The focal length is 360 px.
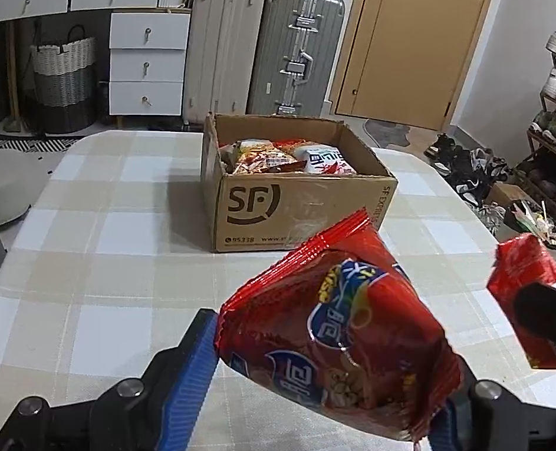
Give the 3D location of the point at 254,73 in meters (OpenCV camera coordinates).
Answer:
(-0.133, -0.788, 1.779)

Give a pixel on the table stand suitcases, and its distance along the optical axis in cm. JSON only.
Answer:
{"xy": [262, 55], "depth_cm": 170.5}

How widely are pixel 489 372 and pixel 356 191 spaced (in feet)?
1.040

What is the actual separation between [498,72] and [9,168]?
3.316 meters

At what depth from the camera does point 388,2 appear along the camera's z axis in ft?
6.677

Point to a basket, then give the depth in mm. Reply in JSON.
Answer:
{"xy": [64, 82], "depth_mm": 1594}

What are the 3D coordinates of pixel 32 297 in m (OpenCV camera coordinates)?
(-0.317, 0.090, 0.384)

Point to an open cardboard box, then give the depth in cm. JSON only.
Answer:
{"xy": [297, 202], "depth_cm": 49.1}

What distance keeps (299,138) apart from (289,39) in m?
1.302

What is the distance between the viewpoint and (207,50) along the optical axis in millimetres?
1673

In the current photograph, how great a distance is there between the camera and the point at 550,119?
182.5cm

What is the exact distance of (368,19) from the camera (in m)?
2.101

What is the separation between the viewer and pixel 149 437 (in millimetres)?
68

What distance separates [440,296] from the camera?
51.5cm

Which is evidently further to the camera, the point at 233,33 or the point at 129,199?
the point at 233,33

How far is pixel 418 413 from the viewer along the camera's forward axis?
0.301ft

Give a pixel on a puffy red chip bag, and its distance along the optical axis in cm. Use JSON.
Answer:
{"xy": [338, 344], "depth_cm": 9.9}

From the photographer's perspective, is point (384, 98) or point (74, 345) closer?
point (74, 345)

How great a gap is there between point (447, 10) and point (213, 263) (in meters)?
2.634

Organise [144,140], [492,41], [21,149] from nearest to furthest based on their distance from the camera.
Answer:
[144,140] < [21,149] < [492,41]

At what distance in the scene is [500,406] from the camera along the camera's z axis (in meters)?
0.066

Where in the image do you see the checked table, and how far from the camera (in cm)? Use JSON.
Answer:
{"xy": [114, 279], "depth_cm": 44.2}
